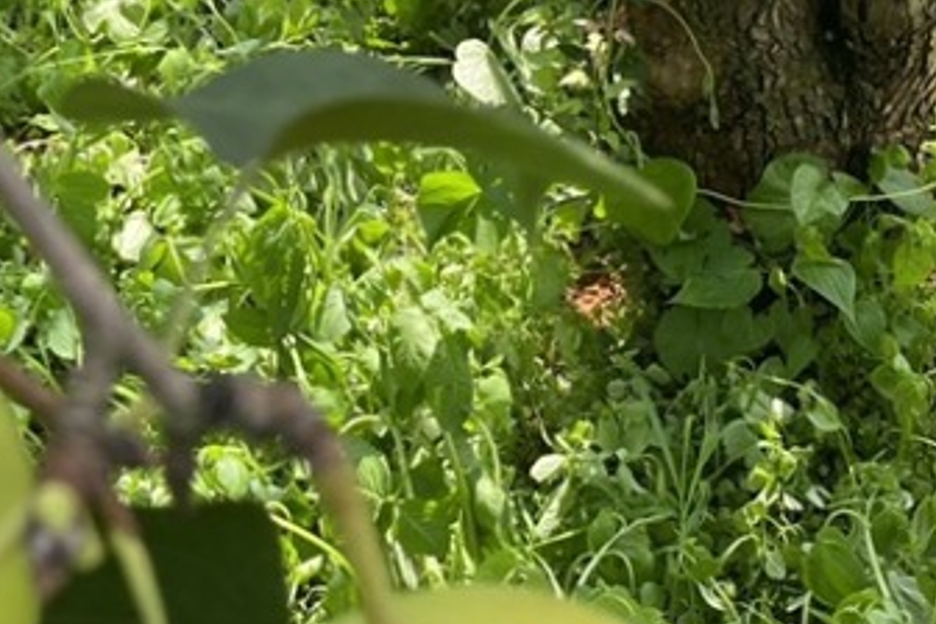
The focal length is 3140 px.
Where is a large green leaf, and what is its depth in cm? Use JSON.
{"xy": [385, 110], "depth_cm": 34.5}
